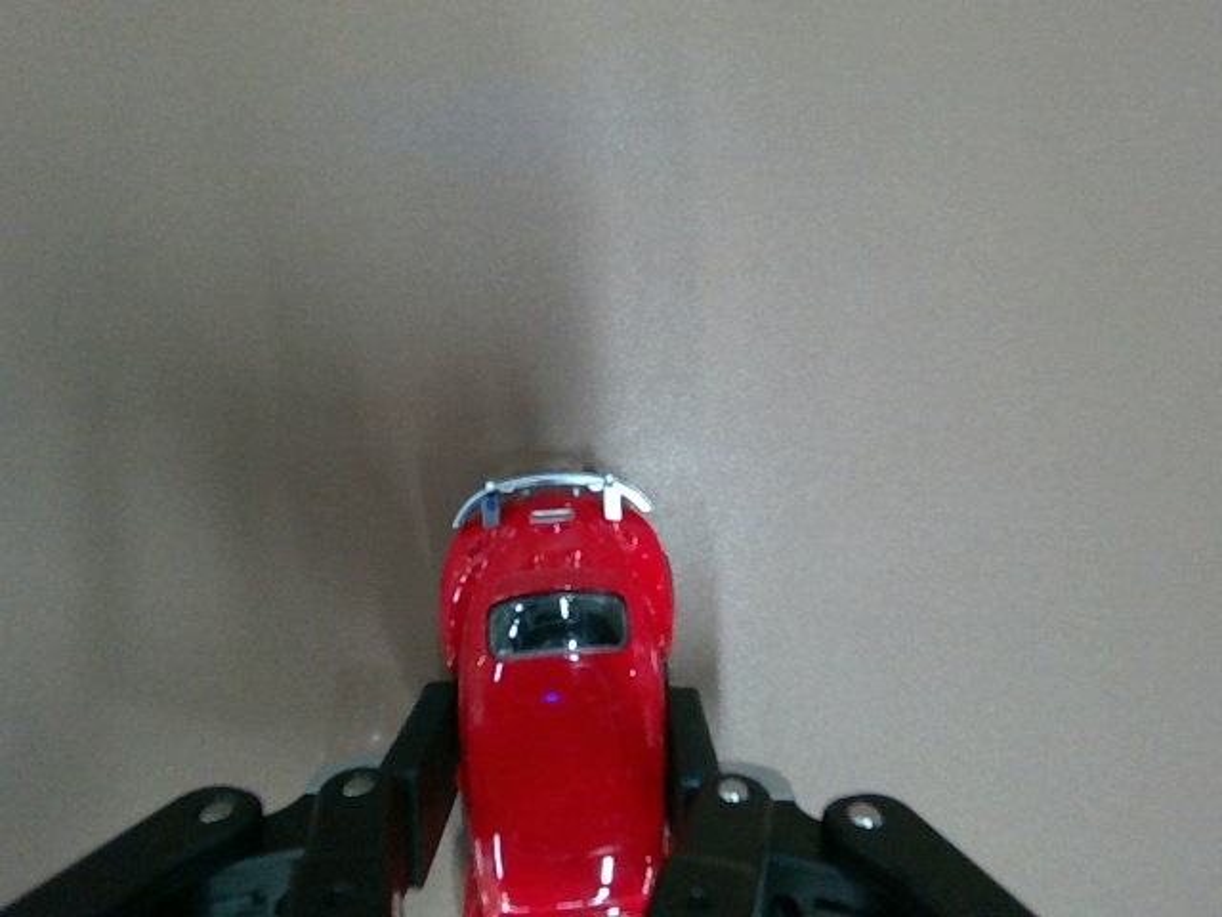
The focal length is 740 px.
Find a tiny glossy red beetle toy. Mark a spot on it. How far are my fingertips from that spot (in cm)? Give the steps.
Where the fingertips would meet: at (567, 730), depth ≈ 16.4 cm
Tiny glossy red beetle toy: at (558, 600), depth ≈ 13.1 cm
Forward = object depth − fingertip depth = 13.1 − 16.4 = -3.3 cm
Right of the fingertips ≈ 0.1 cm
Down from the fingertips ≈ -3.5 cm
Straight-line distance = √(forward² + right² + down²) = √((-3.3)² + 0.1² + (-3.5)²) = 4.8 cm
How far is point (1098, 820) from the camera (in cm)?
18.9
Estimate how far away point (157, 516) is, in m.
0.149
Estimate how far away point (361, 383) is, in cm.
15.5
